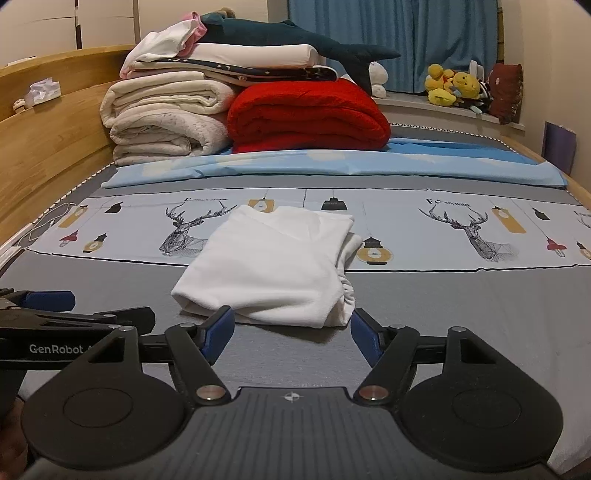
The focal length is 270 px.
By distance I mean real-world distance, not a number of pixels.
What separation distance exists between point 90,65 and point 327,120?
3.649ft

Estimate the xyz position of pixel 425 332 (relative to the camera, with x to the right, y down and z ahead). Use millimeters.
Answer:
(171, 110, 318)

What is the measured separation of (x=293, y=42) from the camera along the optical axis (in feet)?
2.828

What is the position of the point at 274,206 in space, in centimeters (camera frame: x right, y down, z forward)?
(-4.2, -9.3, 62.1)

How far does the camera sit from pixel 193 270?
0.376 m

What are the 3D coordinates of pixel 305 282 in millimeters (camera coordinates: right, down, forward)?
(16, 43, 343)

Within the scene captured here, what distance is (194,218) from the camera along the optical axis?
59.9cm

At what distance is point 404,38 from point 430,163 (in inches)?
57.97

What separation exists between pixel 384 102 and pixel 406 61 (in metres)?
0.785

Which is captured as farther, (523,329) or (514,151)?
(514,151)

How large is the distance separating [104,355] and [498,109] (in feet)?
5.896

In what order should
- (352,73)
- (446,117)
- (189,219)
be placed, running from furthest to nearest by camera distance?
(446,117), (352,73), (189,219)

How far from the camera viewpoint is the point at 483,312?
32.9 cm

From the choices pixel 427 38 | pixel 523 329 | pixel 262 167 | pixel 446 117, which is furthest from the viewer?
pixel 427 38

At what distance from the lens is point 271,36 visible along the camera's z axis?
86.4cm

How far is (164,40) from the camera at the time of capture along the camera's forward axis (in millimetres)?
782

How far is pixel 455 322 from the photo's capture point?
325 mm

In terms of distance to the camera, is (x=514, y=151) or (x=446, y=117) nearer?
(x=514, y=151)

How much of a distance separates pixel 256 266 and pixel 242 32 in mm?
1042

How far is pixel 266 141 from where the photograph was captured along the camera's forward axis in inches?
36.60

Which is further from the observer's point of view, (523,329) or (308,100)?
(308,100)

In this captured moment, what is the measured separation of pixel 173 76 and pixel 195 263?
0.876 metres

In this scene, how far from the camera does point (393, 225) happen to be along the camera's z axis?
21.02 inches
